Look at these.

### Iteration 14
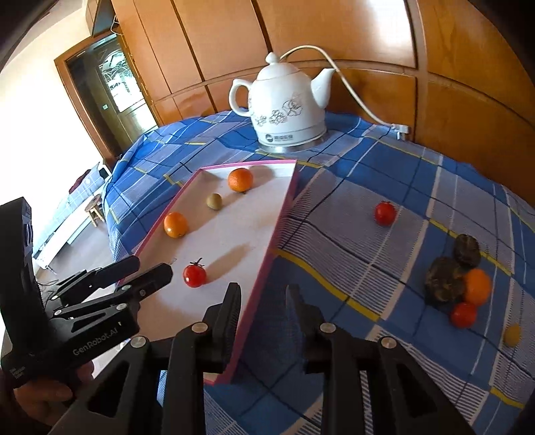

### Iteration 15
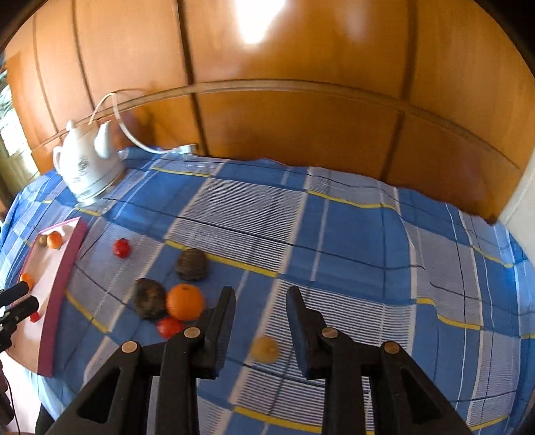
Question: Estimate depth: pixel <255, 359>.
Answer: Approximately 7 inches

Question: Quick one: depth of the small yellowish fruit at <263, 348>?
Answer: Approximately 7 inches

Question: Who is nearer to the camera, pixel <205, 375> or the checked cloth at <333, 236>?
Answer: Pixel <205, 375>

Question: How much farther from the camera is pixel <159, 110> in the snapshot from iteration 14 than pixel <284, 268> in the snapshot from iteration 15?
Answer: 34 inches

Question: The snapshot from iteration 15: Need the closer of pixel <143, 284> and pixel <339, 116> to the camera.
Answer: Pixel <143, 284>

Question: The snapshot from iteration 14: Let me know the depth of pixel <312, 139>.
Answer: Approximately 14 inches

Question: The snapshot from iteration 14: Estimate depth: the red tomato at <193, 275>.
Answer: Approximately 8 inches

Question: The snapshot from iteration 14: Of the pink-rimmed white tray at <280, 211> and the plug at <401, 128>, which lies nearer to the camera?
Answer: The pink-rimmed white tray

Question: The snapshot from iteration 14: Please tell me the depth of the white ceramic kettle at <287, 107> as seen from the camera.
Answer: Approximately 12 inches

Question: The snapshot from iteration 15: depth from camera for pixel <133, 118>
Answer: Approximately 17 inches

